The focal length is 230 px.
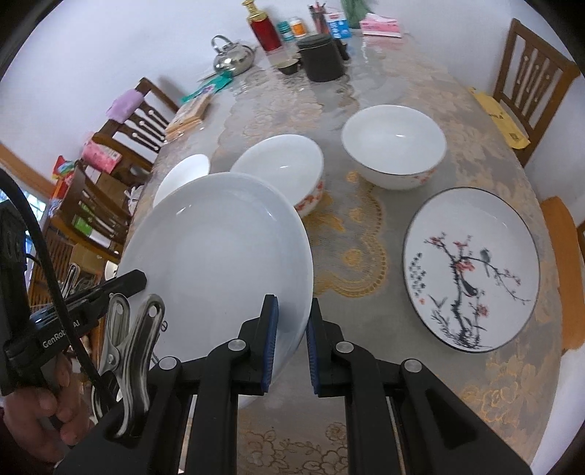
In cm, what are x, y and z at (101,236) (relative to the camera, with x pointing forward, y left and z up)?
(76.1, 89.4, 3.9)

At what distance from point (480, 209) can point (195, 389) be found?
300mm

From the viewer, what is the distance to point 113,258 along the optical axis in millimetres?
669

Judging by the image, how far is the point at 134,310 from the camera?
0.15 metres

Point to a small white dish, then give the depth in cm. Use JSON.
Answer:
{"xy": [182, 171], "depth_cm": 35.3}

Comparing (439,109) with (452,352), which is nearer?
(452,352)

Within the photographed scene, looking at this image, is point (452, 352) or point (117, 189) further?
point (117, 189)

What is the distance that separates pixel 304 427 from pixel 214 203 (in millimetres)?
250

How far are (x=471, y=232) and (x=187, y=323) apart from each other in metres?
0.30

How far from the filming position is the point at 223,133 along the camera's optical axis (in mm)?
445

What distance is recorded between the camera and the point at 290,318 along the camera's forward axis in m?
0.12

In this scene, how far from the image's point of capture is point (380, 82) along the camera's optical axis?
354 millimetres

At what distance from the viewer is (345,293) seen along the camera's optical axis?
238 millimetres

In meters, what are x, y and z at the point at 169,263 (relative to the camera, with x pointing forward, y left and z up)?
(0.169, 0.104, -0.015)

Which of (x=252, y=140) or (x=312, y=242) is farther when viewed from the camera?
(x=252, y=140)

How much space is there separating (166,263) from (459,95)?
552 millimetres

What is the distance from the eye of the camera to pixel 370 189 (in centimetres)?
27.4

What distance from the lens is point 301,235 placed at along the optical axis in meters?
0.12
